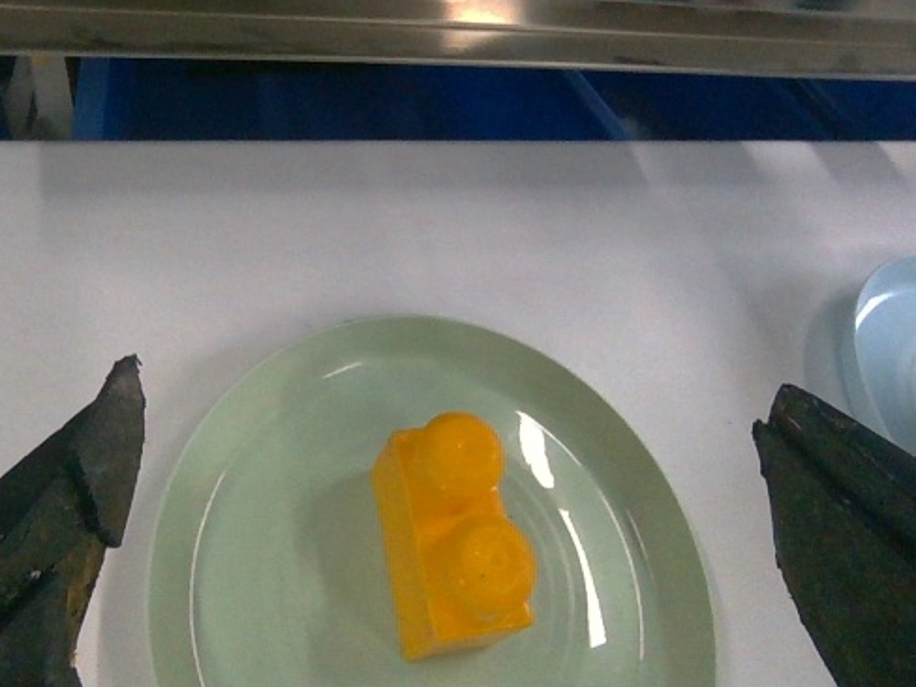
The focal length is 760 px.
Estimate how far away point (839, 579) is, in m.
0.09
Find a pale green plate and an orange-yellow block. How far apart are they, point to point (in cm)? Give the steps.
Pale green plate: at (269, 577), depth ≈ 24.0 cm
Orange-yellow block: at (460, 562), depth ≈ 20.3 cm
Gap in the image plane ≈ 6.0 cm
Depth gap = 24.0 − 20.3 = 3.7 cm
Distance = √(gap in the image plane² + depth gap²) = √(6.0² + 3.7²) = 7.0 cm
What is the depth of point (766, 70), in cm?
34.4
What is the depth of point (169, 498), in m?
0.23
